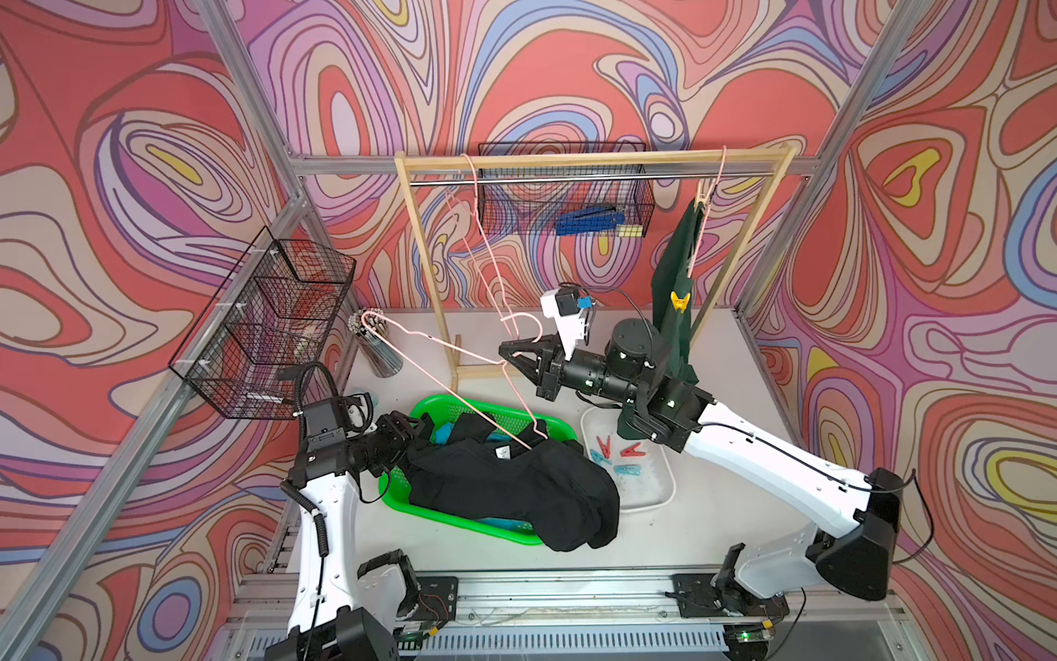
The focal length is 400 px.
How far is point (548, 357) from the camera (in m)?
0.55
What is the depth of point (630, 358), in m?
0.48
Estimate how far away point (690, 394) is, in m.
0.52
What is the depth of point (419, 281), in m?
1.19
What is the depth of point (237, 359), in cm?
72.4
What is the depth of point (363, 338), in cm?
95.3
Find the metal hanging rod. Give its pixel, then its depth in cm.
(548, 179), 63.2 cm
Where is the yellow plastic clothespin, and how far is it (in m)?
(680, 303), 0.645 m
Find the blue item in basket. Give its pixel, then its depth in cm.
(579, 221), 83.6 cm
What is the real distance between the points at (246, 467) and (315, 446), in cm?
33.1
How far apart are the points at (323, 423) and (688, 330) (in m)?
0.79
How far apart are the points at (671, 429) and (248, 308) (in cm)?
76.4
